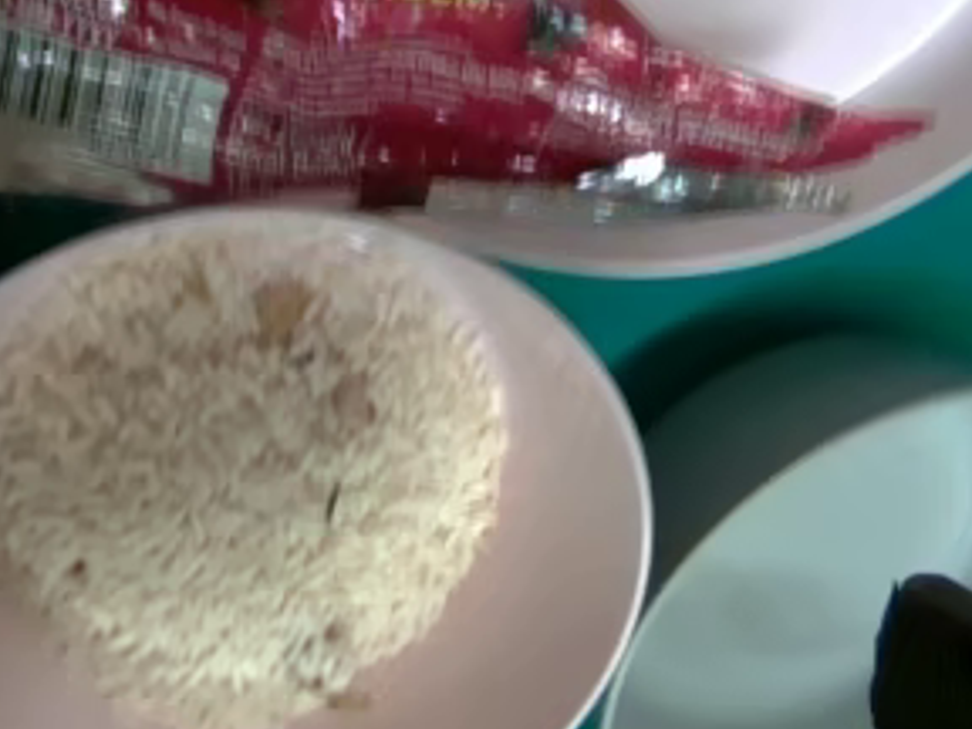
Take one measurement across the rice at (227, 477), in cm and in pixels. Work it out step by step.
True size: about 9.0 cm
Opposite edges: (58, 637), (429, 288)
Size in the image = sqrt((429 - 58)^2 + (637 - 288)^2) = 509 px
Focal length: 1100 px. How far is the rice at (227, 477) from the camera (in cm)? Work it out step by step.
Depth = focal length * true size / size in the image = 1100 * 9.0 / 509 = 19.4 cm
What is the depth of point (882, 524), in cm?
23.3
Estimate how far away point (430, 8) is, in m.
0.137
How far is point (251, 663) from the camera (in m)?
0.197
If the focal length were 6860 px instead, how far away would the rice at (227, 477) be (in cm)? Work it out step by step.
Depth = focal length * true size / size in the image = 6860 * 9.0 / 509 = 121.3 cm
